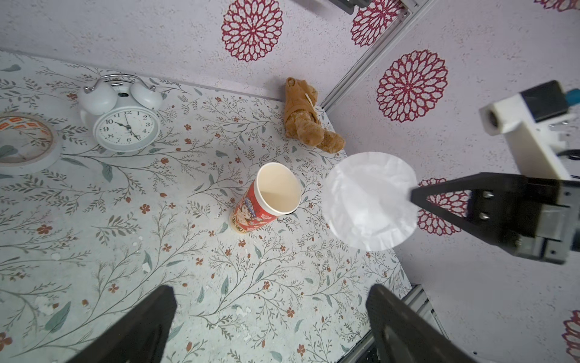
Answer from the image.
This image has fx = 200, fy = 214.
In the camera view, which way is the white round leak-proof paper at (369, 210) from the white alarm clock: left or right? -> right
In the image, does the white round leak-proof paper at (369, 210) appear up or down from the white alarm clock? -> down
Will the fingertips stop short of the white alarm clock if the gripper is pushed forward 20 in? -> no
